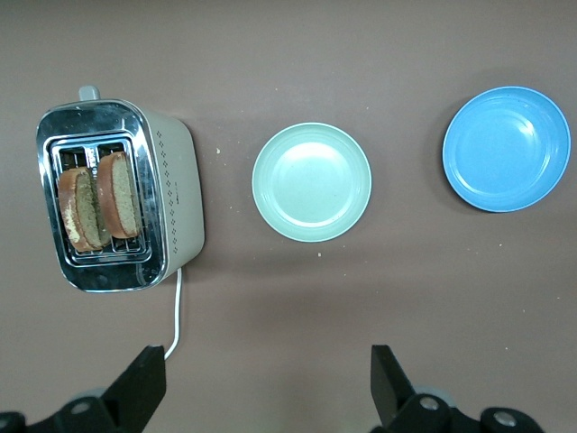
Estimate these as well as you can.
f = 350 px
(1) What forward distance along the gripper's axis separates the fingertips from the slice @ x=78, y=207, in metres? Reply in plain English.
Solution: The forward offset of the slice @ x=78, y=207 from the gripper's fingertips along the tool axis is 0.252 metres.
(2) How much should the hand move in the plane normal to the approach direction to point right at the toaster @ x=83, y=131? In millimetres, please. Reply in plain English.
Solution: To center the toaster @ x=83, y=131 on the tool axis, the gripper moves 251 millimetres left and 150 millimetres up.
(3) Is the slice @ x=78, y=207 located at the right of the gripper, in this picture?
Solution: No
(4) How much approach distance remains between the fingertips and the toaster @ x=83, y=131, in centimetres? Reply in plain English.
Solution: To be level with the toaster @ x=83, y=131, the gripper must still advance 28.4 centimetres.
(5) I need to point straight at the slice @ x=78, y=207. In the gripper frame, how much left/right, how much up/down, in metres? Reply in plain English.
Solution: The in-plane displacement from the gripper axis to the slice @ x=78, y=207 amounts to 0.242 metres left and 0.055 metres up.
